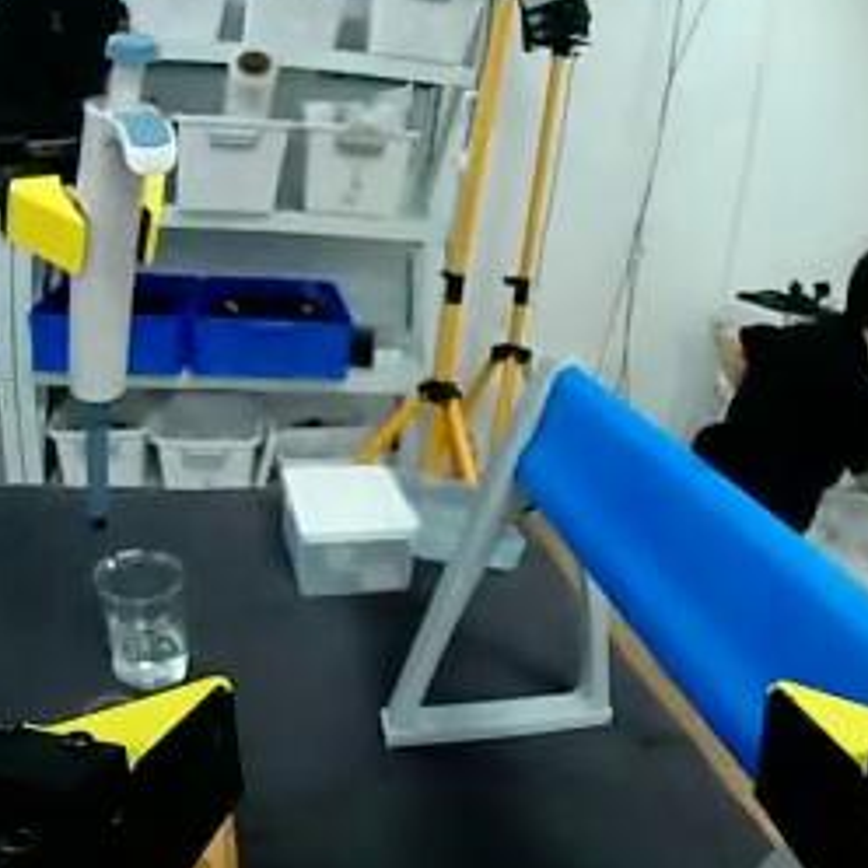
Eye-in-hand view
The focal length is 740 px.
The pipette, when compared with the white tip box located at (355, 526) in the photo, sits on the left.
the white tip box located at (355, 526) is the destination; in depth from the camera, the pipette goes farther
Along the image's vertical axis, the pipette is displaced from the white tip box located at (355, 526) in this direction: up.
